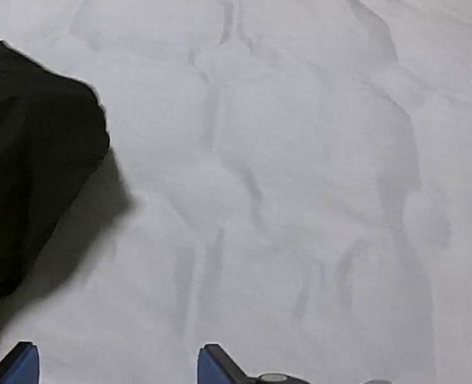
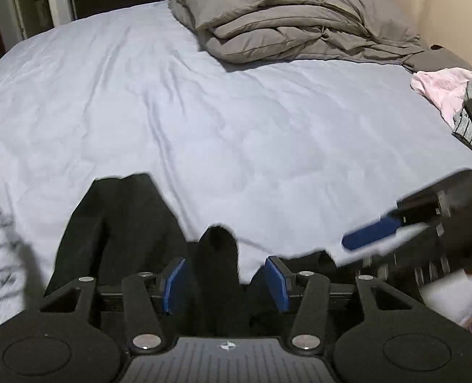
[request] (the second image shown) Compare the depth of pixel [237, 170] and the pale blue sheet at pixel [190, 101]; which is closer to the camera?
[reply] Pixel [237, 170]
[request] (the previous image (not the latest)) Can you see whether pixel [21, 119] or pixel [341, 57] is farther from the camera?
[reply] Pixel [341, 57]
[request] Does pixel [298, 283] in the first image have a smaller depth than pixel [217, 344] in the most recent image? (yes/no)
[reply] No
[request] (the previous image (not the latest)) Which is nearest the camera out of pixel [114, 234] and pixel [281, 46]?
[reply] Pixel [114, 234]
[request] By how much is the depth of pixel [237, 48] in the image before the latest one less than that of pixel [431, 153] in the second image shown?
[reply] 12.3 cm
